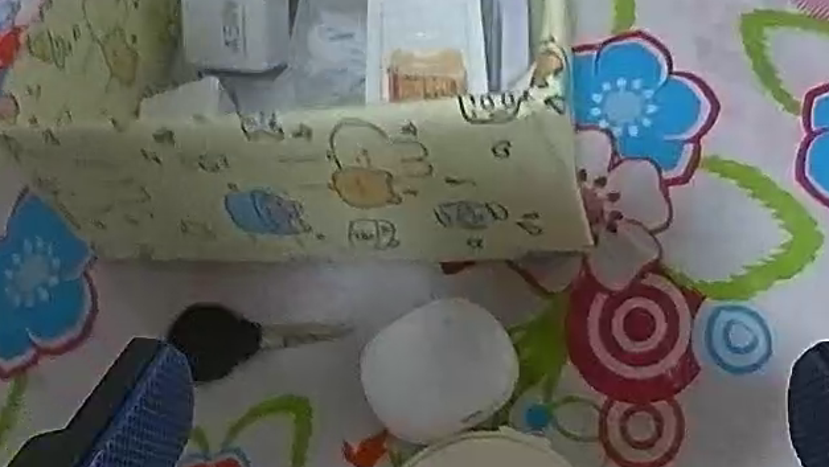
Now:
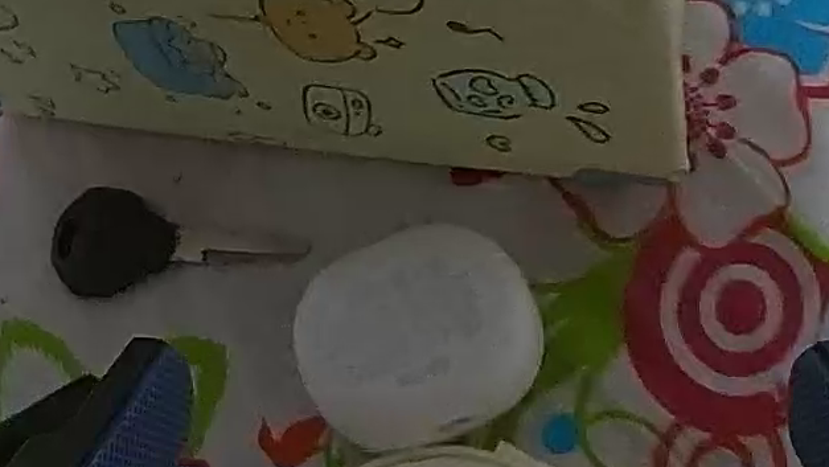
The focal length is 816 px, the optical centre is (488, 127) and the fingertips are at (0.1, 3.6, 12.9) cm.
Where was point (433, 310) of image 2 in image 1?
[452, 352]
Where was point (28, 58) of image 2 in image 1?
[146, 220]
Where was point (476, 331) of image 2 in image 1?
[480, 361]
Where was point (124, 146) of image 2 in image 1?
[208, 273]
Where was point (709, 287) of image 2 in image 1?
[617, 315]
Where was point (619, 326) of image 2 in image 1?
[564, 346]
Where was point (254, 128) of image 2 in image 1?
[309, 251]
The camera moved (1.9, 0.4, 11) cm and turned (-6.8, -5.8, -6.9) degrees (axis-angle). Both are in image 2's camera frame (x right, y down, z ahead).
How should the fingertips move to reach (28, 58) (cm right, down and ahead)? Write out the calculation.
Match in image 1: (146, 220)
Lens distortion: too large to triangulate
Depth ~ 18.3 cm
Right of the camera ~ -11.7 cm
Down from the camera ~ -1.7 cm
Offset = (right, down, depth) - fingertips = (-11.7, -1.7, 18.3) - (0.1, 3.6, 12.9) = (-11.8, -5.3, 5.4) cm
If I closed now, would that point be between the fingertips? no
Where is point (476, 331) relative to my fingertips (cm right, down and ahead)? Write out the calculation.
Match in image 1: (480, 361)
Lens distortion: small
Corrected for the turn = (480, 361) rotated by (6.8, 5.8, 6.9) degrees = (540, 262)
Shift in y = 262 - 331 = -69 px
Pixels from centre = 262 - 127 = 135 px
Depth = (focal length * move down - pixels from centre * move ahead) / shift = (816 * 0.4 - 135 * 11) / (-69) = (326.4 - 1485) / (-69) = -1158.6 / (-69) = 16.8 cm
Right of the camera = (x - centre x) * depth / focal length = (476 - 488) * 16.8 / 816 = -0.2 cm
Down from the camera = (y - centre y) * depth / focal length = (331 - 127) * 16.8 / 816 = 4.2 cm
Offset = (right, down, depth) - fingertips = (-0.2, 4.2, 16.8) - (0.1, 3.6, 12.9) = (-0.3, 0.6, 3.9) cm
If I closed now, would that point be between the fingertips? no
